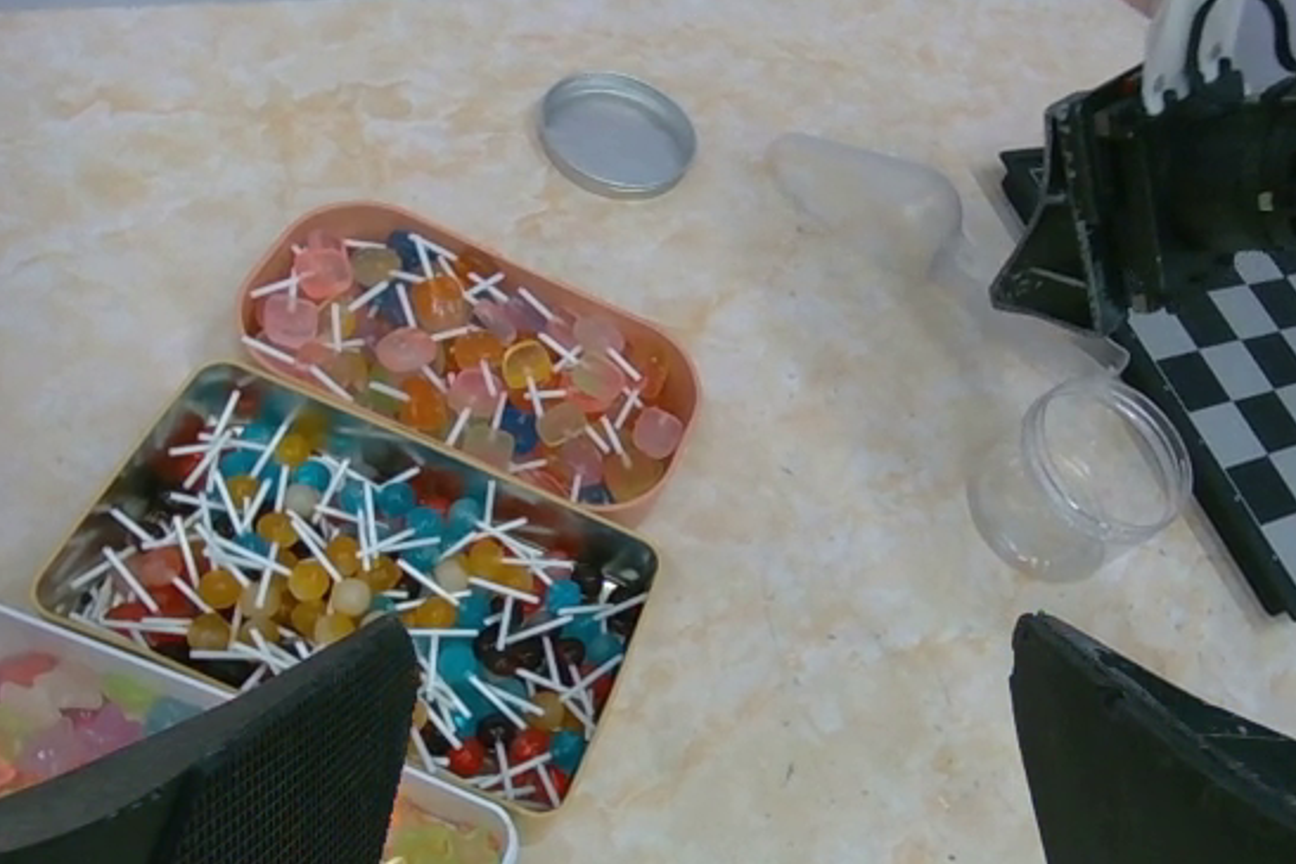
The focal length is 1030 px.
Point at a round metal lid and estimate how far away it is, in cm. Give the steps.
Pixel: (617, 131)
Edge pixels: (543, 99), (685, 170)
Apparent size = √((685 − 543)² + (170 − 99)²) = 159 px
Real size ≈ 8.6 cm
Distance from the camera = focal length × real size ÷ apparent size = 1030 × 8.6 ÷ 159 = 55.7 cm
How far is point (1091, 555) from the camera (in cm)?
50.0
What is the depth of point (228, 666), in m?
0.354
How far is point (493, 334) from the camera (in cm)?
43.5
